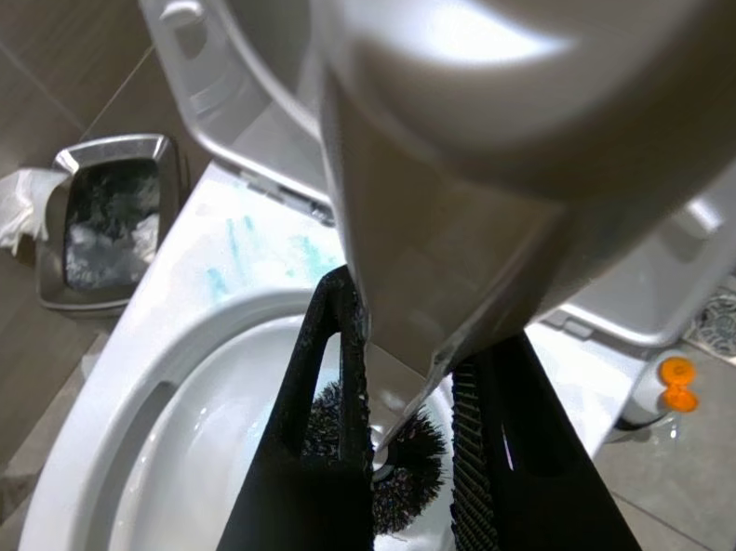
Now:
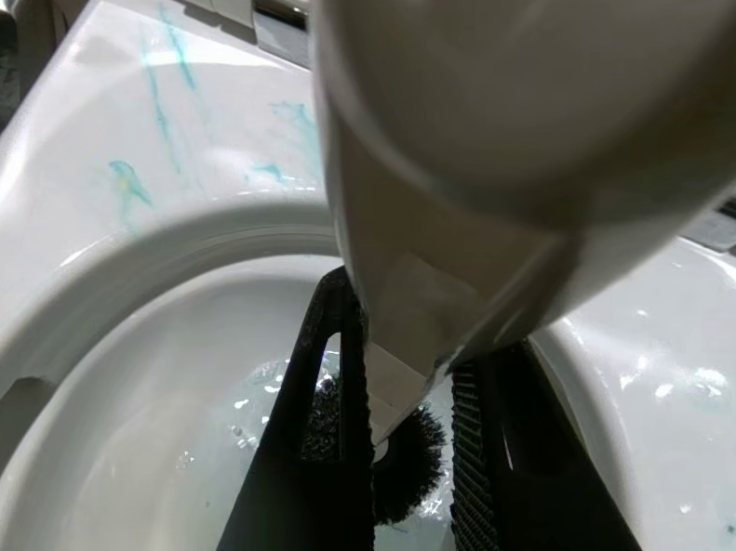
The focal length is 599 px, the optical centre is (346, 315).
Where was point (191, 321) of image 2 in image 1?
[252, 352]
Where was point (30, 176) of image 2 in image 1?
[168, 277]
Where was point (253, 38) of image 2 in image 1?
[281, 201]
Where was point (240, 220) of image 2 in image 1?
[273, 299]
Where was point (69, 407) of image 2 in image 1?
[184, 398]
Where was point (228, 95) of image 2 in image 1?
[268, 233]
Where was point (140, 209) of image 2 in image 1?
[222, 295]
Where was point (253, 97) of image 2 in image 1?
[281, 234]
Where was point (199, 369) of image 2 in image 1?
[258, 380]
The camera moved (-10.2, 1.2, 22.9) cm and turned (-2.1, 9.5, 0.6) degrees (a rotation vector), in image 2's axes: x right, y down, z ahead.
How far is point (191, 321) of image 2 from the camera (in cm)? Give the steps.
Same point in image 1: (252, 352)
Lens distortion: small
Corrected for the turn = (252, 352) rotated by (2.1, -9.5, -0.6) degrees = (147, 333)
Shift in x = 147 - 191 = -44 px
Pixels from centre = 147 - 346 = -199 px
Depth = (focal length · move right - pixels from centre · move ahead) / shift = (599 · (-10.2) - (-199) · 22.9) / (-44) = (-6109.8 - (-4557.1)) / (-44) = -1552.7 / (-44) = 35.3 cm
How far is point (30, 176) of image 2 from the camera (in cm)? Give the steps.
Same point in image 1: (168, 277)
Lens distortion: small
Corrected for the turn = (168, 277) rotated by (2.1, -9.5, -0.6) degrees = (52, 254)
Shift in y = 254 - 176 = 78 px
Pixels from centre = 254 - 315 = -61 px
Depth = (focal length · move down - pixels from centre · move ahead) / shift = (599 · 1.2 - (-61) · 22.9) / 78 = (718.8 - (-1396.9)) / 78 = 2115.7 / 78 = 27.1 cm
